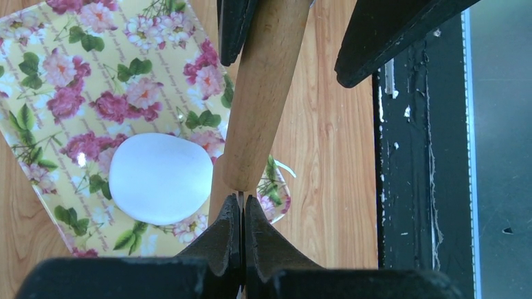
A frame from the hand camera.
**How far should the end effector advance along its axis to be level with the floral tray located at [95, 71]? Reply in plain English.**
Projected onto the approach axis, the distance from the fingertips to the floral tray comes to 18.1 cm.

**how far left-right is the dough relative to the hand
Reply in plain English.**
Centering the tool tip on the dough calls for a sideways translation of 8.4 cm to the left.

**Is the dough still farther away than 20 cm along the line the tool tip is pointing?**
No.

**Moving forward 1 cm along where it's aimed, does the hand stay short of the wooden rolling pin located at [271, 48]?**
Yes.

**is the floral tray left of the jaws**
Yes.

**Am I to the right of the wooden rolling pin, meaning I should slide left?**
No.

